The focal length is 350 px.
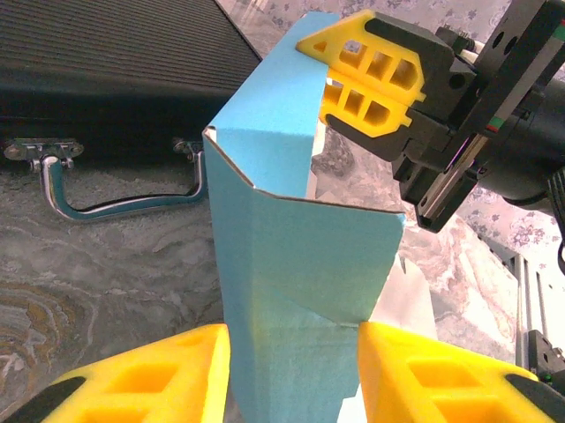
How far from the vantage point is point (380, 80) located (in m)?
0.15

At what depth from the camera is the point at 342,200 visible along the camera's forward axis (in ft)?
1.25

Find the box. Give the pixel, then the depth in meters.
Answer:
[300,264], 0.082 meters

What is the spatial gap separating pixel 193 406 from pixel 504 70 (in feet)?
0.47

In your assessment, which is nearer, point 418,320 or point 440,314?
point 418,320

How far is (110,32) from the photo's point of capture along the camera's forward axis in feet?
0.70

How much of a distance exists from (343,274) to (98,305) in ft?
0.49

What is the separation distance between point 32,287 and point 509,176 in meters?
0.23

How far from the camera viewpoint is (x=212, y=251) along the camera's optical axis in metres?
0.24

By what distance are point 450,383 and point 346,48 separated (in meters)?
0.14

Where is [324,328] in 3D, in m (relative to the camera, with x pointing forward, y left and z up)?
(0.094, -0.010, -0.032)

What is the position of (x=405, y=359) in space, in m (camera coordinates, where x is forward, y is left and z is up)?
(0.069, -0.024, -0.030)

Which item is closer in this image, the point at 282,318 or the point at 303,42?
the point at 282,318

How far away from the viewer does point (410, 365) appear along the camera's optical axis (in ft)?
0.22

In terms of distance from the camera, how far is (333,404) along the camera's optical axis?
11.6 cm

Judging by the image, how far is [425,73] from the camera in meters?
0.14

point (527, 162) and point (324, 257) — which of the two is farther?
point (527, 162)

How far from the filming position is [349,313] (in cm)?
9.1
